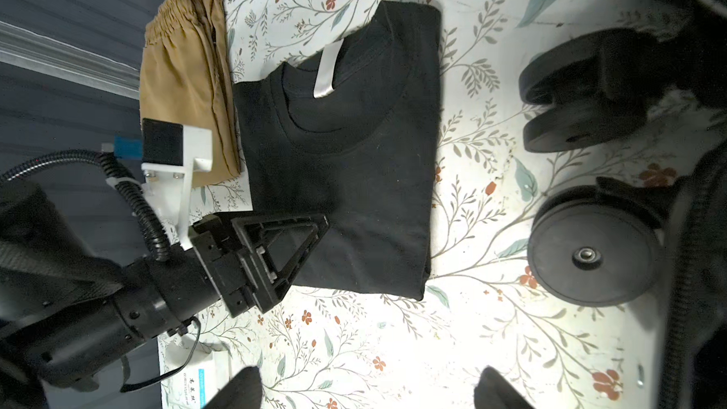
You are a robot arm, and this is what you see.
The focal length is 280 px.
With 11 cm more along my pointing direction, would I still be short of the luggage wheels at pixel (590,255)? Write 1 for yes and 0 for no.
0
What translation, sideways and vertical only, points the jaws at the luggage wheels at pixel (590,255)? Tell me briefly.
Roughly 12.3 cm right and 0.6 cm up.
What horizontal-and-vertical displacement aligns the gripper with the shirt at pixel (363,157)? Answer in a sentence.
That's 0.2 cm left and 2.4 cm up.
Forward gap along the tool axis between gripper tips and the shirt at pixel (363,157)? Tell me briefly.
Something like 19.9 cm.
